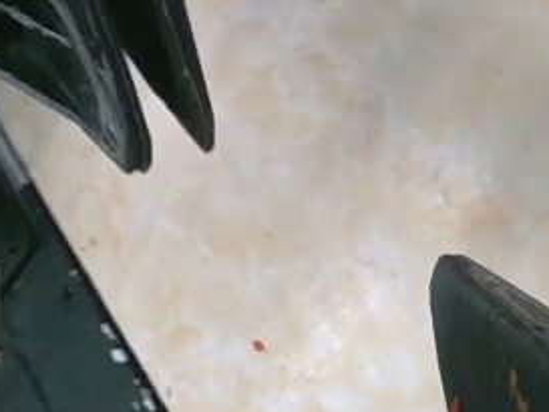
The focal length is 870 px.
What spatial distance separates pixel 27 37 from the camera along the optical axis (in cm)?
23.7

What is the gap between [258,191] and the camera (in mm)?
430

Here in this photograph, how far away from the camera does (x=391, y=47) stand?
39.8 centimetres

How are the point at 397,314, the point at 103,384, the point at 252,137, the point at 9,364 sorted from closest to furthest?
the point at 397,314 → the point at 252,137 → the point at 103,384 → the point at 9,364

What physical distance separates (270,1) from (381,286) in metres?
0.165

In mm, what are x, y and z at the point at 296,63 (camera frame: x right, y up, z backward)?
(10, 71, -431)

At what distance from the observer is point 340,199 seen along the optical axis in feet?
1.313

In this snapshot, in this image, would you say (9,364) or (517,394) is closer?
(517,394)

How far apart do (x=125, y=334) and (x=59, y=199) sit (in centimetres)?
10.6

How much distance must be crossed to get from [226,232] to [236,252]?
0.013 m

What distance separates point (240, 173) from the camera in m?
0.439

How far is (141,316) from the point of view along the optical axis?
462 mm

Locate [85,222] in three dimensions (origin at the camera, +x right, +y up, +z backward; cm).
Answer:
(-11.1, -0.9, -50.5)

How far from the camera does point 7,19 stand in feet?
0.789

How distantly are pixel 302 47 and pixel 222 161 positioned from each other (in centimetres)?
7.2

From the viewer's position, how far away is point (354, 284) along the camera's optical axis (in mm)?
387

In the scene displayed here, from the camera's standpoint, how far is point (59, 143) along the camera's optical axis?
53.6 centimetres

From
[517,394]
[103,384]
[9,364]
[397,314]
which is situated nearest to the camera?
[517,394]

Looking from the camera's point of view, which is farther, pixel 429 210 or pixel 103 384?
pixel 103 384

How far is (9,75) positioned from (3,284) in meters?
0.295

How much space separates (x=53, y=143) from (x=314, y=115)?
0.200m

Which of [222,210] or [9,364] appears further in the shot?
[9,364]

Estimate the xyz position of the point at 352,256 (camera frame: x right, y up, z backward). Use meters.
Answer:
(0.034, -0.022, -0.390)
